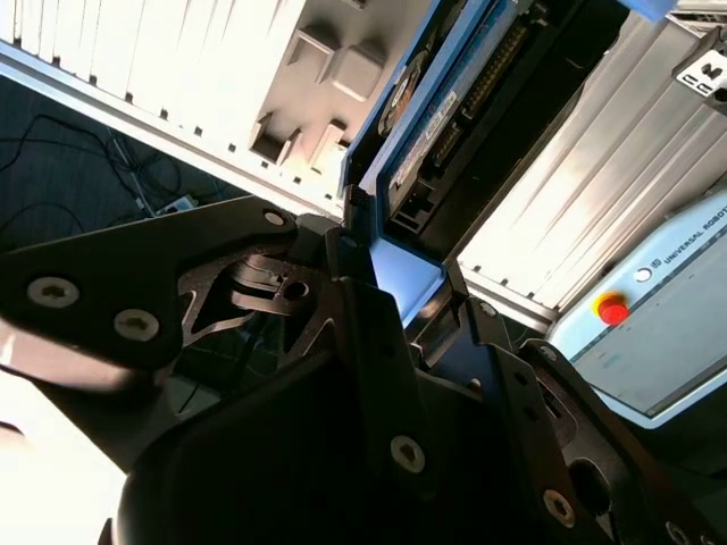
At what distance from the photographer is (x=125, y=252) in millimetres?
79

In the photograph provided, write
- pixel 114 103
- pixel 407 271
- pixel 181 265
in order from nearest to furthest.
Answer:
pixel 181 265
pixel 407 271
pixel 114 103

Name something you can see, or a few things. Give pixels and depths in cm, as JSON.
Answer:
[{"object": "pendant", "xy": [646, 328], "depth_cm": 53.6}, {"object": "disk", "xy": [439, 112], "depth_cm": 13.4}]

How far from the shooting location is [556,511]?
2.86 inches

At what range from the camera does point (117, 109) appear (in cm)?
48.5

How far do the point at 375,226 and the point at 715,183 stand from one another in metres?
0.506

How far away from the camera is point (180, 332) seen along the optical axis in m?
0.071

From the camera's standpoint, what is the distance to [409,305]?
5.53 inches

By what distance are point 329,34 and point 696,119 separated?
37.0 cm

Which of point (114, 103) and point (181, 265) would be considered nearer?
point (181, 265)

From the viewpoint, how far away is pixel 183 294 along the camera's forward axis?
8.9 centimetres

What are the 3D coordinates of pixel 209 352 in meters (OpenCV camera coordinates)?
(-0.590, 0.321, 1.740)

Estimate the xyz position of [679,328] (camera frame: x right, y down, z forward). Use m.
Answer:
(0.383, 0.071, 0.535)

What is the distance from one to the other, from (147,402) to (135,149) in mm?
1497

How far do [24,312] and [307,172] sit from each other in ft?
1.460

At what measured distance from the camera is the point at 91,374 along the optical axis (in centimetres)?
6.3

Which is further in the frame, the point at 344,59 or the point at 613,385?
the point at 613,385

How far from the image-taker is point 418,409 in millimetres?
76
